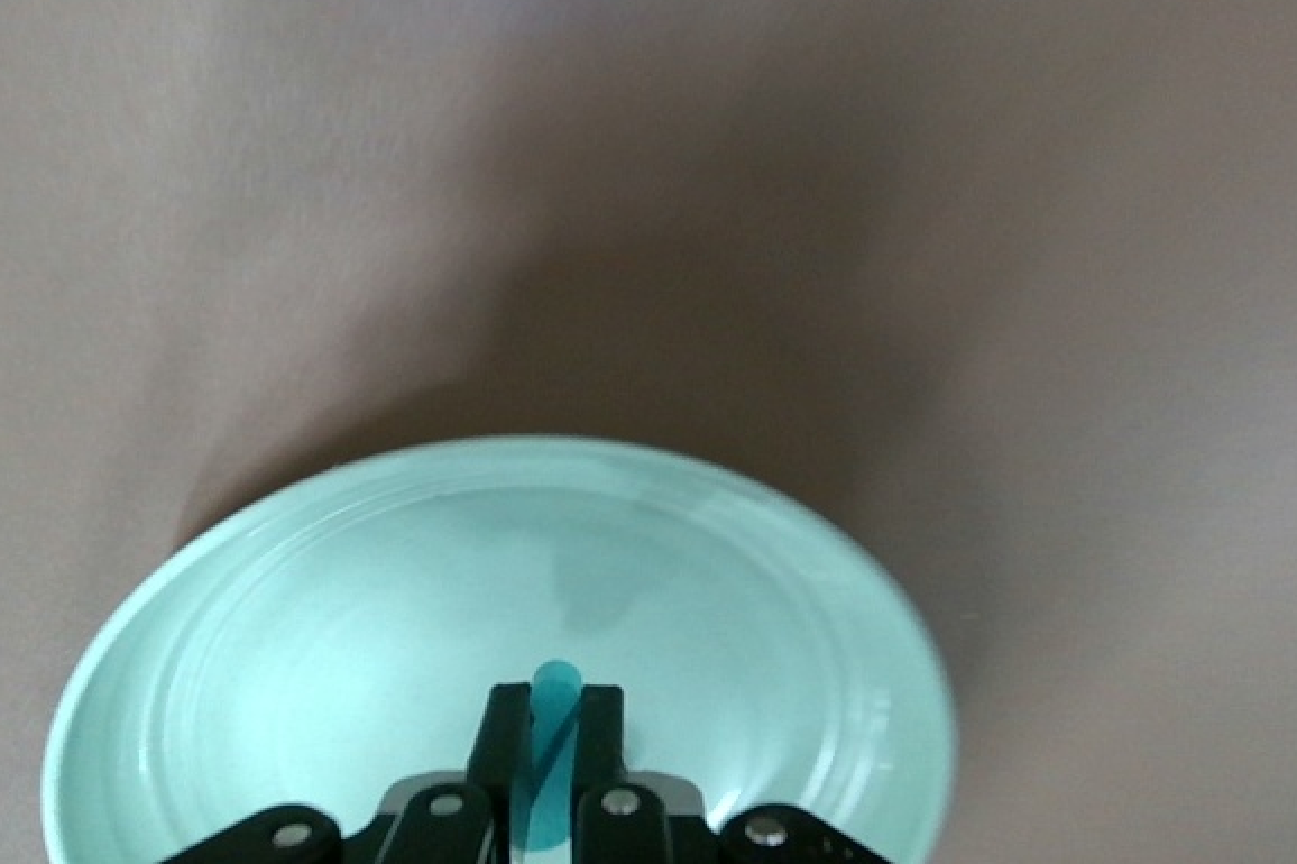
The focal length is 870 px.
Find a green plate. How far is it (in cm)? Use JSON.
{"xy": [310, 656], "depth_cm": 19.3}
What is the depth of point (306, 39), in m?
0.15
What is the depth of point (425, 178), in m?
0.16
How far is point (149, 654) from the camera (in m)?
0.18
